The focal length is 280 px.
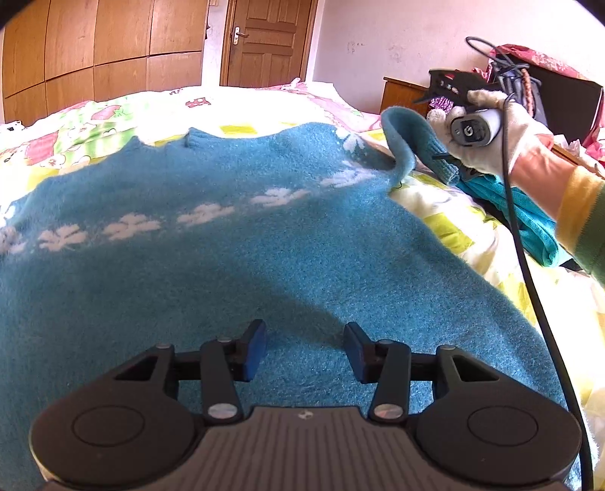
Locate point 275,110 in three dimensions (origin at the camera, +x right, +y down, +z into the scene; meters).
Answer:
(-0.057, -0.291, 0.482)

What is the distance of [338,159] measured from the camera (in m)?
0.32

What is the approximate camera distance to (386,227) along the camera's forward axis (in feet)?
0.78

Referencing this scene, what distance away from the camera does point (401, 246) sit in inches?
8.75

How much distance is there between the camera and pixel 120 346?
12.6 cm

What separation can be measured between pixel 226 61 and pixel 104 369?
275.7cm

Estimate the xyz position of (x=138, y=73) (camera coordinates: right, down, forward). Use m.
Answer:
(-1.157, -1.317, 1.370)

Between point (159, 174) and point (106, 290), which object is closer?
point (106, 290)

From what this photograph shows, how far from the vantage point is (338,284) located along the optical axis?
0.18m

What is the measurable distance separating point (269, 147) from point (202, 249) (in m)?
0.20

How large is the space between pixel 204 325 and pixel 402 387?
11.4 cm

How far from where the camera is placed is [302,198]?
25.2 centimetres

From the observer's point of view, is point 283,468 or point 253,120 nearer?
point 283,468

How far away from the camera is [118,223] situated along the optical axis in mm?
206

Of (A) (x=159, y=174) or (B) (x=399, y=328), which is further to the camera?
(A) (x=159, y=174)

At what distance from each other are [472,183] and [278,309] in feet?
1.25

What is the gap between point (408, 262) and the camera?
0.21 metres

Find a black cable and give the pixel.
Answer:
(529, 286)
